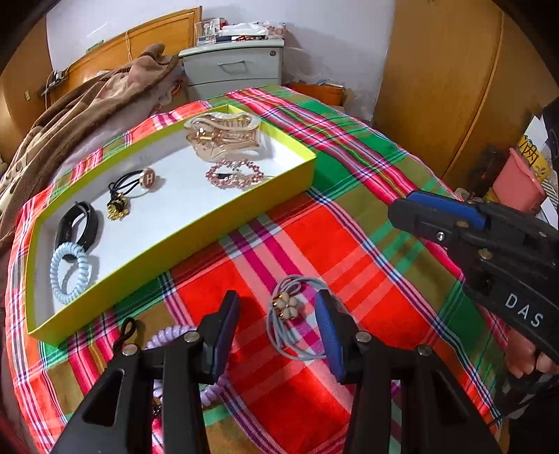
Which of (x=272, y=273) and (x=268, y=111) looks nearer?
(x=272, y=273)

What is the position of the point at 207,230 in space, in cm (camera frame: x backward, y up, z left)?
(-13.3, 0.6, 4.4)

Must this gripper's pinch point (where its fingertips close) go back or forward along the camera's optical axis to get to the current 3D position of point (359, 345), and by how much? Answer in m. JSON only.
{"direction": "back", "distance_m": 0.059}

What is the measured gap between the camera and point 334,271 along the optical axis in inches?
5.51

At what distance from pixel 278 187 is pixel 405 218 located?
3.47 inches

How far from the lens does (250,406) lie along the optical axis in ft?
0.299

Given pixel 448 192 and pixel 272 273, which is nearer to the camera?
pixel 272 273

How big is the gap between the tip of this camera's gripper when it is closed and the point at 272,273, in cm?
1.5

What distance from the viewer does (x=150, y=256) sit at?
112 millimetres

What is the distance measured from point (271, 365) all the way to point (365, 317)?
0.215 feet

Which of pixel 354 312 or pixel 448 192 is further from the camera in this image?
pixel 448 192

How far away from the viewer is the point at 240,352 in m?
0.110

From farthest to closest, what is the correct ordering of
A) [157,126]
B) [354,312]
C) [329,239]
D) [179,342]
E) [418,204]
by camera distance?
[157,126]
[329,239]
[354,312]
[418,204]
[179,342]

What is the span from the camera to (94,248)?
0.140m

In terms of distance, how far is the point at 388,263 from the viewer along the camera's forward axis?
0.472ft

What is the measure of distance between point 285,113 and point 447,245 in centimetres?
26.4

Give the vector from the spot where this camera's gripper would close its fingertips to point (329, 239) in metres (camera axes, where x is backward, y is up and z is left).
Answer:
(-0.022, 0.035, -0.039)

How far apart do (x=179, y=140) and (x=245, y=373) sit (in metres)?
0.235

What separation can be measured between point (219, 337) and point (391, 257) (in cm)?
13.2

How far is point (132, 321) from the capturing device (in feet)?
0.351

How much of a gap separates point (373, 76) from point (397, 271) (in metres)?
1.371

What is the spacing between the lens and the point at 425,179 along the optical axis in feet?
0.656

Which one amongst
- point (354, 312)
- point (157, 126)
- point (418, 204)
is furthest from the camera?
point (157, 126)

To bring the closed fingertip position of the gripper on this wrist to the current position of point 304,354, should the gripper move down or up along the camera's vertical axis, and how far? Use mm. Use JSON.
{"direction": "down", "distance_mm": 31}

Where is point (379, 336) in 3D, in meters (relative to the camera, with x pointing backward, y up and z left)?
(-0.115, -0.061, -0.065)

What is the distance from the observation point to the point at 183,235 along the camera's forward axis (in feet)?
0.398

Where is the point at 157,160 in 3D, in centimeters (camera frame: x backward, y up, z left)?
(-20.4, 9.0, 13.4)
